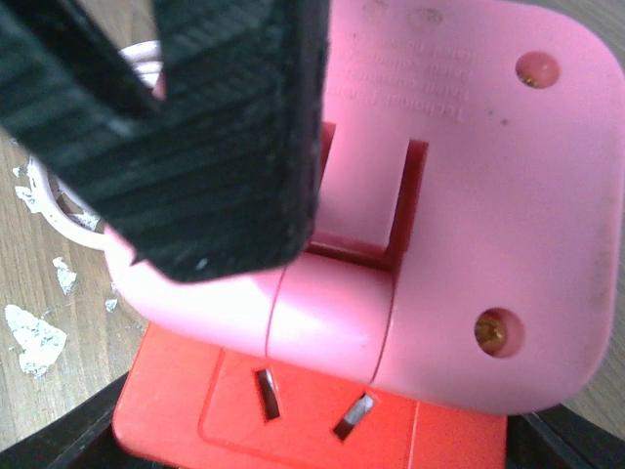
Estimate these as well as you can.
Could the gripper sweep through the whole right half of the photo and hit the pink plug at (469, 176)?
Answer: yes
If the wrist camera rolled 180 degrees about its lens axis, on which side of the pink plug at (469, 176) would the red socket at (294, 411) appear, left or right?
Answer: right
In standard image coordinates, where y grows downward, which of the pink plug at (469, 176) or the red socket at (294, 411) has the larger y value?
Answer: the red socket
